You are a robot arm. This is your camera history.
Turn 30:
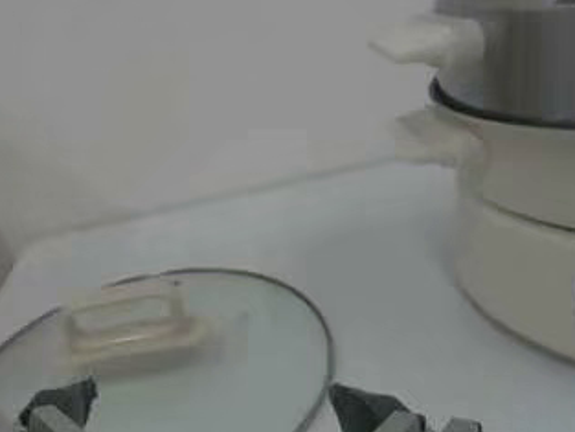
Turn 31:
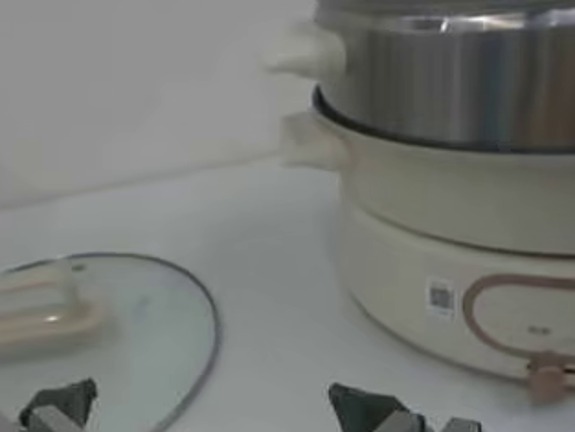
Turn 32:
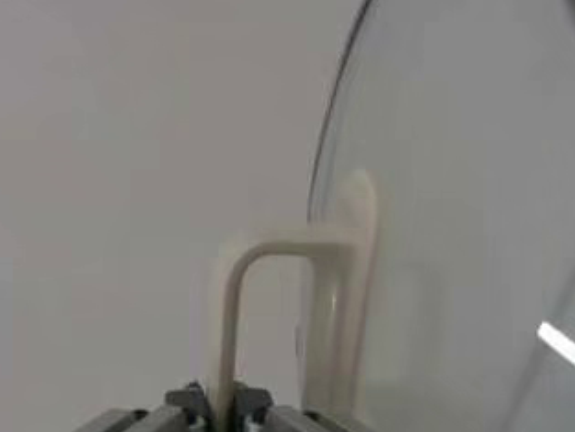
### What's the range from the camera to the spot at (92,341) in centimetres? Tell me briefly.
The depth at the spot at (92,341) is 62.7cm.

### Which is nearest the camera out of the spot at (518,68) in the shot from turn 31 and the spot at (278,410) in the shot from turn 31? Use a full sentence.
Depth-wise, of the spot at (518,68) in the shot from turn 31 and the spot at (278,410) in the shot from turn 31, the nearer is the spot at (518,68) in the shot from turn 31.

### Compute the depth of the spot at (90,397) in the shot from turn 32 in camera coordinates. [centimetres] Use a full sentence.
The depth at the spot at (90,397) in the shot from turn 32 is 65.3cm.

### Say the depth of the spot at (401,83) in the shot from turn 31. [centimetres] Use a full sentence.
From where the picture was taken, the spot at (401,83) in the shot from turn 31 is about 31.5cm away.

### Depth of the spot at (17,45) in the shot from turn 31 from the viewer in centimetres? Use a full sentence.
The distance between the camera and the spot at (17,45) in the shot from turn 31 comes out to 63.4cm.

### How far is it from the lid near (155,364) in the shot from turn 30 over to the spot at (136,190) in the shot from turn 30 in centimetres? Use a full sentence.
The straight-line distance between the lid near (155,364) in the shot from turn 30 and the spot at (136,190) in the shot from turn 30 is 32.3cm.

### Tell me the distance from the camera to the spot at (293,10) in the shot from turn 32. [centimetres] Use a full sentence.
From where the picture was taken, the spot at (293,10) in the shot from turn 32 is about 49.7cm away.

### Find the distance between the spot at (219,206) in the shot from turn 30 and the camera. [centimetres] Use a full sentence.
The spot at (219,206) in the shot from turn 30 has a depth from the camera of 68.9cm.

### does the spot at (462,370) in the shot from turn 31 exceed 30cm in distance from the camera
yep

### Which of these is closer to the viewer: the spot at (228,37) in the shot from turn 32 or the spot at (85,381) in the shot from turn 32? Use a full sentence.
Measured from the camera, the closer of the spot at (228,37) in the shot from turn 32 and the spot at (85,381) in the shot from turn 32 is the spot at (228,37) in the shot from turn 32.

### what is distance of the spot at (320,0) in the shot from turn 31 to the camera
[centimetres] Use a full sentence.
The camera is separated from the spot at (320,0) in the shot from turn 31 by 35.7cm.

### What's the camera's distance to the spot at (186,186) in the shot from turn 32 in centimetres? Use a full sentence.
The camera sees the spot at (186,186) in the shot from turn 32 at a depth of 55.8cm.

